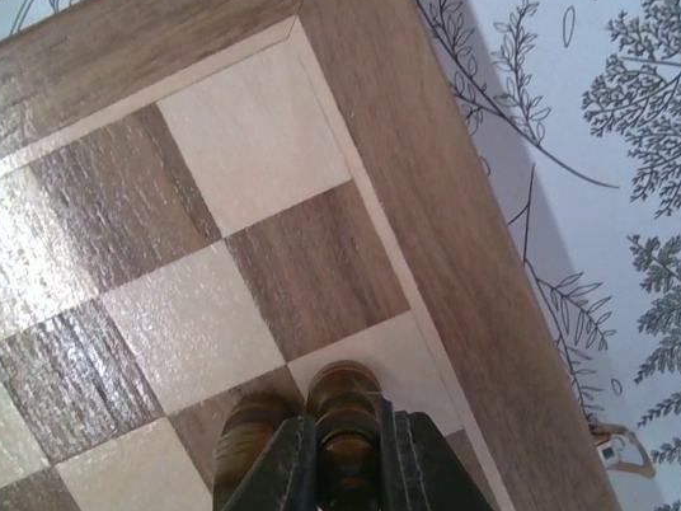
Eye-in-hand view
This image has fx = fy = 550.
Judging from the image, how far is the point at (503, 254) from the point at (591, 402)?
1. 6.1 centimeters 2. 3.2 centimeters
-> 1. 6.1 centimeters
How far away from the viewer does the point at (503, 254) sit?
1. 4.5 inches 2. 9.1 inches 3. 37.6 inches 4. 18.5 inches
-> 1. 4.5 inches
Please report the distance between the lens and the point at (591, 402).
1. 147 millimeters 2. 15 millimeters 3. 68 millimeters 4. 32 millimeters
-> 1. 147 millimeters
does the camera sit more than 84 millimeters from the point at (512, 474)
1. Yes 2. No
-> 1. Yes
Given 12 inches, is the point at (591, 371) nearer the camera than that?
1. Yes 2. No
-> 1. Yes
